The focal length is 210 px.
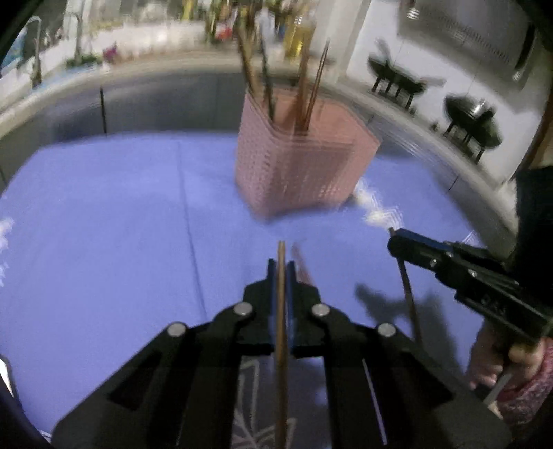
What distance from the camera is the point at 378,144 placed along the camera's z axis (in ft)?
0.826

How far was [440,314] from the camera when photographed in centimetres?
21.9

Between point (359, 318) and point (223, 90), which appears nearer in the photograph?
point (359, 318)

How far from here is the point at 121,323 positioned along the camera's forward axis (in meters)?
0.125

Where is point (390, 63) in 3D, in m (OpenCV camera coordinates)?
(0.425, -0.602, 0.576)

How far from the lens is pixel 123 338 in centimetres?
11.8

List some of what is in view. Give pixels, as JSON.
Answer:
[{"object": "chopstick", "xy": [282, 311]}]

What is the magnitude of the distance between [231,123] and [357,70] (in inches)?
36.09

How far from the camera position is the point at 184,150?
0.992 feet

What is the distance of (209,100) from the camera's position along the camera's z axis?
59.5cm

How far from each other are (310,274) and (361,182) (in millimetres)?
244

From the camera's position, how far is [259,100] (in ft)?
0.708

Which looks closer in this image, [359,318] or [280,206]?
[359,318]

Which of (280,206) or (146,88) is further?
(146,88)

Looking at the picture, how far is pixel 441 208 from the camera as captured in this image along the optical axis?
1.432 ft

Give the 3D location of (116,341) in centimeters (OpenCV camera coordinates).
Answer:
(-13.2, 10.0, 11.3)

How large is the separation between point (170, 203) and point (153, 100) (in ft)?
1.494

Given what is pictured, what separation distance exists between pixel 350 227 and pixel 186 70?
23.58 inches
